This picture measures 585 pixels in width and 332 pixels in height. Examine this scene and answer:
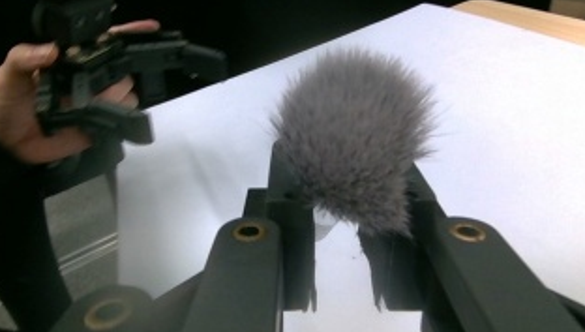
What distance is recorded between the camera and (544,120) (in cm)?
34.1

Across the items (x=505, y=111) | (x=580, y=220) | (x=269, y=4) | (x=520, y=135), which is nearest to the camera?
(x=580, y=220)

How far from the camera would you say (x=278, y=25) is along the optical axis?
0.847 metres

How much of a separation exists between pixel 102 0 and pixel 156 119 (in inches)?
9.74

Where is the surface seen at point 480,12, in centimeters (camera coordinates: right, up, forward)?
(28.9, 23.6, 60.4)

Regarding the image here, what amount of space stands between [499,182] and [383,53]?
274 millimetres

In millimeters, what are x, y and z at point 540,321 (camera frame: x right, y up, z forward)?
(30, -19, 50)

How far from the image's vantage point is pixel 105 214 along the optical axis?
1626 millimetres

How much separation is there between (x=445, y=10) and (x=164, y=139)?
44.2cm

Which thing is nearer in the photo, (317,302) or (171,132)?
(317,302)

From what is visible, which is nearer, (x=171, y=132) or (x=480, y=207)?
(x=480, y=207)

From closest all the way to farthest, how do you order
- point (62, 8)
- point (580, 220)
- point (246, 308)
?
1. point (246, 308)
2. point (580, 220)
3. point (62, 8)

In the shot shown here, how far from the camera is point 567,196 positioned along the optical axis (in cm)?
27.5

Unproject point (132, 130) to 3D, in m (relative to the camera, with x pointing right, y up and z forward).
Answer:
(-0.100, 0.022, 0.254)

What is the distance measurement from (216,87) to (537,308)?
55.0cm

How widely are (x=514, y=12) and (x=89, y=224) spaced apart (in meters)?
1.582

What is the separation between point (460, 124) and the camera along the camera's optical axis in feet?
1.198

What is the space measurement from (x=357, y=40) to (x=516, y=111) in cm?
27.8

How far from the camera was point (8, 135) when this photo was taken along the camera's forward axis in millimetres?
322

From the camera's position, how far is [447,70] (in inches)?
17.56

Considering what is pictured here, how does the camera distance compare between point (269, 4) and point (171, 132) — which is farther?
point (269, 4)

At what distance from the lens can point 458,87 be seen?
16.30 inches

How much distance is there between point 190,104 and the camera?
0.550 m
